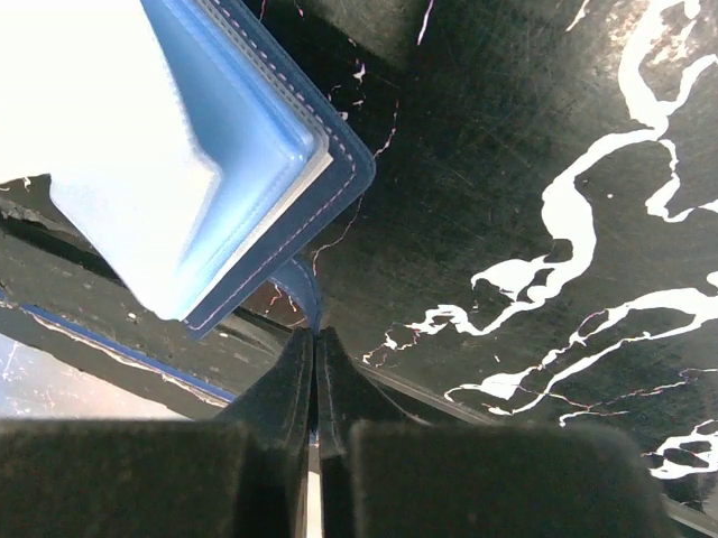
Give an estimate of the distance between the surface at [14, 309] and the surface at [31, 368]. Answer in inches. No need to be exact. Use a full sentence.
The distance from the surface at [14, 309] to the surface at [31, 368] is 4 in.
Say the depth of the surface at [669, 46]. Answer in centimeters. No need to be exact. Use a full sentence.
In camera coordinates, the surface at [669, 46] has a depth of 10 cm.
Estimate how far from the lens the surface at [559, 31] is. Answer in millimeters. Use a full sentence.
The z-distance from the camera to the surface at [559, 31] is 100 mm.
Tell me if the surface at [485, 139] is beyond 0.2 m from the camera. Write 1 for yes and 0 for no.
0
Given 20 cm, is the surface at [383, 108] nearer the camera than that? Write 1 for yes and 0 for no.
1
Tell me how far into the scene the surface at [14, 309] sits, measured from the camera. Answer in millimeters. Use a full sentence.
The surface at [14, 309] is at a depth of 265 mm.
